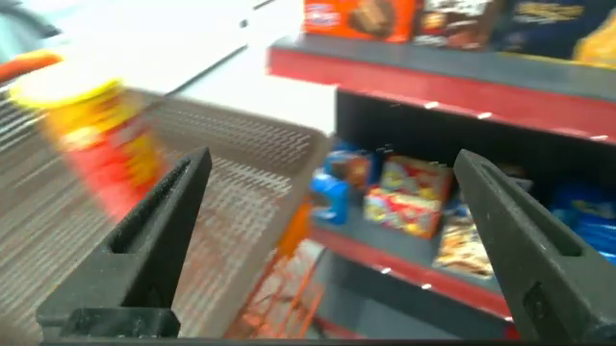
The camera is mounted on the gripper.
(1) Say which is nearer to the lens: pixel [463, 249] or pixel [200, 268].
Solution: It looks like pixel [200, 268] is nearer.
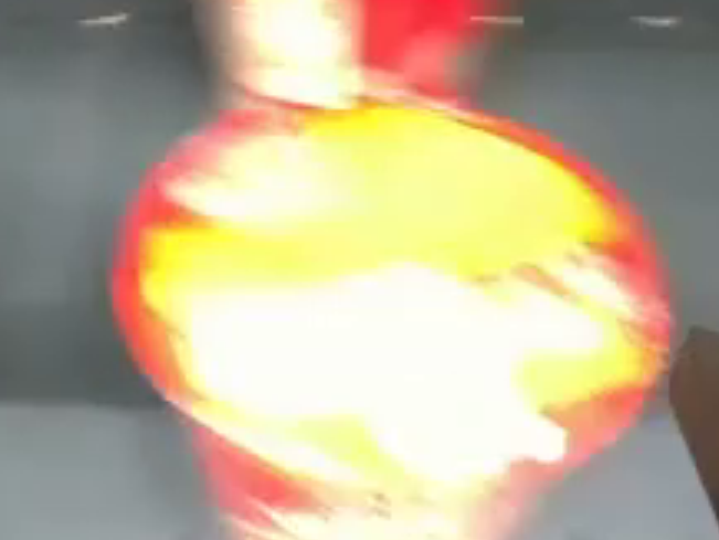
(2) Say which is nearer to the lens: pixel [531, 18] or pixel [386, 511].
Solution: It looks like pixel [386, 511] is nearer.
